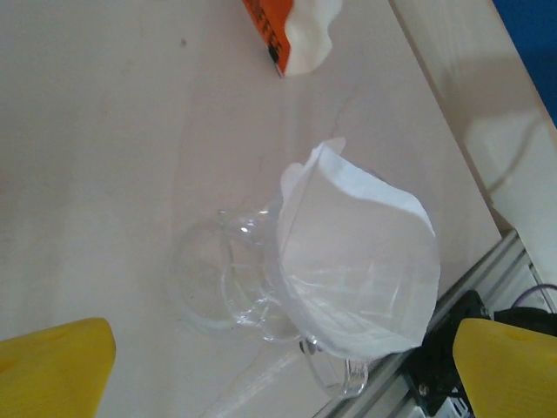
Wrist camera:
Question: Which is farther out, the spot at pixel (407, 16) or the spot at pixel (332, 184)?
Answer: the spot at pixel (407, 16)

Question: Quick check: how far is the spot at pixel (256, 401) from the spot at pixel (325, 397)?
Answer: 7.9 centimetres

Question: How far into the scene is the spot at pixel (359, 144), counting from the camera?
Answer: 48.4 centimetres

